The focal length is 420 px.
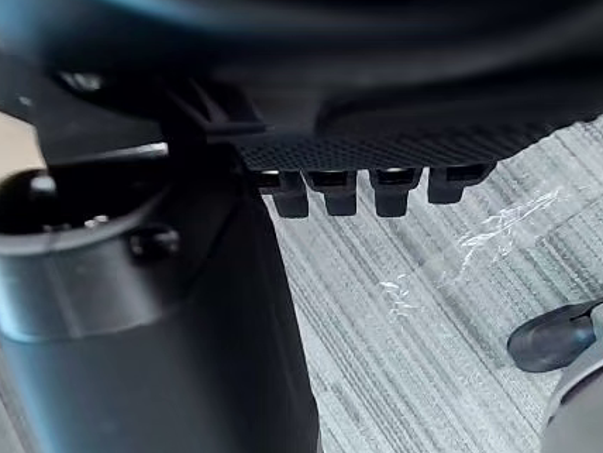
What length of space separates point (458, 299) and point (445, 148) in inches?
21.66

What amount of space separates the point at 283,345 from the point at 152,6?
0.152ft

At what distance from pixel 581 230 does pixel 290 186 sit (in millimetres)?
548

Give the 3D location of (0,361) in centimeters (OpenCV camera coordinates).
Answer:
(-60.4, 27.7, 91.3)

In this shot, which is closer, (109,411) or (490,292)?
(109,411)

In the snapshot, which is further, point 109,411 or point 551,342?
point 551,342

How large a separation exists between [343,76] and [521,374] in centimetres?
59.1

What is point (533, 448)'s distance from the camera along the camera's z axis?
1.655 ft

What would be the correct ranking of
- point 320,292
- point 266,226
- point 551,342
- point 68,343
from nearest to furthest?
point 68,343 < point 266,226 < point 551,342 < point 320,292

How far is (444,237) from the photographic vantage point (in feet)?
1.93

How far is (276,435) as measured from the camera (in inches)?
2.40

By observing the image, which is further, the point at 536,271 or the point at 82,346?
the point at 536,271

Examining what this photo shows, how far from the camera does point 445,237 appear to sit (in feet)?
1.93

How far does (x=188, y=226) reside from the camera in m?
0.05

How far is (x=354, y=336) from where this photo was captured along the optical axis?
622 mm

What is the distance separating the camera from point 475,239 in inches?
22.52

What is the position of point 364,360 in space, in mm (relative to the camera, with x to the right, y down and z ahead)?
(92, 199, 611)

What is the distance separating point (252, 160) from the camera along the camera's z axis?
0.07 metres

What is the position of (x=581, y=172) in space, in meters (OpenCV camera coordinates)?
(0.364, -0.071, 0.527)

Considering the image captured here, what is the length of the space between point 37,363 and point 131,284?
0.045ft

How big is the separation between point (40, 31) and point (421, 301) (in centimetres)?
59.0

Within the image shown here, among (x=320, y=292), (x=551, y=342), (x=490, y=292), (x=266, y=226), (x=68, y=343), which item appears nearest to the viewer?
(x=68, y=343)

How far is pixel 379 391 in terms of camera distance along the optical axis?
0.59 metres
